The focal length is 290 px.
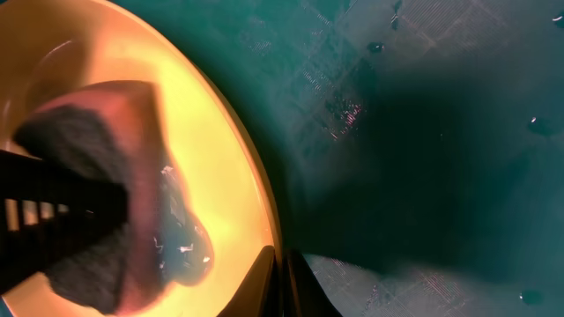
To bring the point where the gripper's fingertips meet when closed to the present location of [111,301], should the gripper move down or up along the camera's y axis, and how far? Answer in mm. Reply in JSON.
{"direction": "down", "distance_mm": 33}

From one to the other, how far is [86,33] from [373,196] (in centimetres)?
13.0

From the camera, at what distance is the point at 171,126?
112mm

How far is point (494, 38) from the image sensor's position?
7.4 cm

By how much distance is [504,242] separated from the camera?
0.081 m

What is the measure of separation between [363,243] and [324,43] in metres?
0.066

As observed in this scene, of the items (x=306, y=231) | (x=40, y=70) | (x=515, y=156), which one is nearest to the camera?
(x=515, y=156)

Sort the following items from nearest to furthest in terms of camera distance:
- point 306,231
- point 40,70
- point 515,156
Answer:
point 515,156
point 306,231
point 40,70

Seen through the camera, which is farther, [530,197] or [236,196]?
[236,196]

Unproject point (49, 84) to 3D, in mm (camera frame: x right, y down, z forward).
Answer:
(-109, -34, 134)

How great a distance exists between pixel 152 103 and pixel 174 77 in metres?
0.015

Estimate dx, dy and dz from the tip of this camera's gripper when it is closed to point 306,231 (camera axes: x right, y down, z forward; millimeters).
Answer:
(10, -8, 8)

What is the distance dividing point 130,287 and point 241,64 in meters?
0.110

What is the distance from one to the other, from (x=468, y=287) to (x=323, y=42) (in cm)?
8.8

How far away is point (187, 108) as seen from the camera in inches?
4.26

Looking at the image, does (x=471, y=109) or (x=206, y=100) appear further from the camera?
(x=206, y=100)

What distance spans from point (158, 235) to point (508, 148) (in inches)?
5.13

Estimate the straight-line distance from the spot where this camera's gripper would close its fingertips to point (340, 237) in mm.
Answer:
23

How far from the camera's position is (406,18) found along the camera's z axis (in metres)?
0.080

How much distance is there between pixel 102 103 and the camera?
0.110m

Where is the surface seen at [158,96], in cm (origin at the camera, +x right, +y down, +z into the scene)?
(-4.8, -2.4, 11.2)

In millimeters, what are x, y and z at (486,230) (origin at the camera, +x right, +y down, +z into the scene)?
(60, 21, 82)

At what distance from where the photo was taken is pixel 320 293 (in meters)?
0.063

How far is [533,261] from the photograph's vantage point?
80 millimetres

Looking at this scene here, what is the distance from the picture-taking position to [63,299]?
0.154 meters

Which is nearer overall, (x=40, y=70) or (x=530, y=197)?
(x=530, y=197)

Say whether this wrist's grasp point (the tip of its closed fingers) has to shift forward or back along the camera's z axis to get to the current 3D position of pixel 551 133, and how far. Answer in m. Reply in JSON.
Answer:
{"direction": "back", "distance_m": 0.021}
